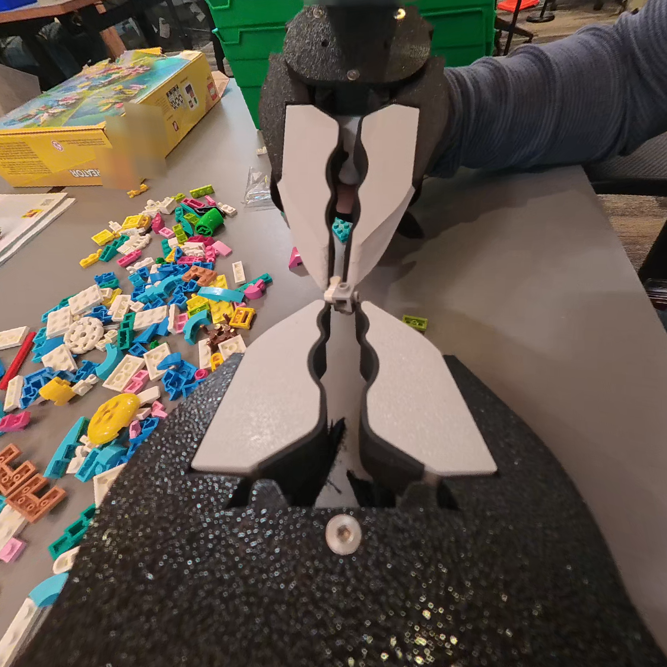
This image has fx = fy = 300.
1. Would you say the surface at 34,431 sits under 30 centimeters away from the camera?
Yes
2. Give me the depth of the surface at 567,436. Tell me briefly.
It's about 15.0 centimeters away.
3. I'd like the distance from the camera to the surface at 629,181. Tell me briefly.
That's 27.9 centimeters.
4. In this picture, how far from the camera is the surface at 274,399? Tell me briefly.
Estimated at 8.0 centimeters.
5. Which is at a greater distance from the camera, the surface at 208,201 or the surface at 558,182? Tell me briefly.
The surface at 208,201 is more distant.
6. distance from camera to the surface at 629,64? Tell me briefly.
It's 22.0 centimeters away.
